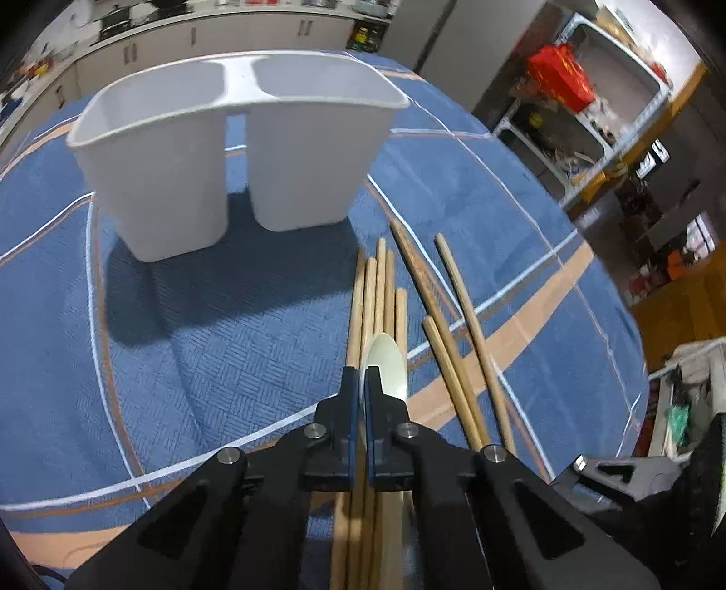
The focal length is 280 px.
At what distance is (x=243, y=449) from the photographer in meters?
0.11

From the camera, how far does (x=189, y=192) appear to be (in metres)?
0.10

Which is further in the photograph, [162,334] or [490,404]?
[490,404]

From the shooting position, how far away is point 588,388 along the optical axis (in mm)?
194

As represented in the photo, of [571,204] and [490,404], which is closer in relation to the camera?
[490,404]

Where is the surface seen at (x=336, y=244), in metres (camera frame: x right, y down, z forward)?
(-0.016, -0.037, 0.173)

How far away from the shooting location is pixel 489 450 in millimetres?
65

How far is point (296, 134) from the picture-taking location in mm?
101

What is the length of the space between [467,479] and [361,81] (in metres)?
0.19

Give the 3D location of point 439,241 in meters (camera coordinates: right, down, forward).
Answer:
(0.058, -0.046, 0.199)

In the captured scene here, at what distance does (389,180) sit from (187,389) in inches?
8.26

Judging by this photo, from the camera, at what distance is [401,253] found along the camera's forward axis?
0.615 ft

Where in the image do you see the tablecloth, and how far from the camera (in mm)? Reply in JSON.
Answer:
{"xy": [181, 344], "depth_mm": 119}

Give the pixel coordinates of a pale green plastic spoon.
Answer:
(385, 363)

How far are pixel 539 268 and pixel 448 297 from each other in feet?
0.44

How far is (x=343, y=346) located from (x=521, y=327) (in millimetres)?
144

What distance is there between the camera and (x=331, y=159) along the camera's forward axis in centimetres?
12.3

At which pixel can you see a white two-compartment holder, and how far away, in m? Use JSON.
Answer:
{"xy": [296, 155], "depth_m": 0.112}

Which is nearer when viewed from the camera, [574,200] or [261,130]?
[261,130]

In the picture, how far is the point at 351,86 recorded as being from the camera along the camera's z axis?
126 millimetres
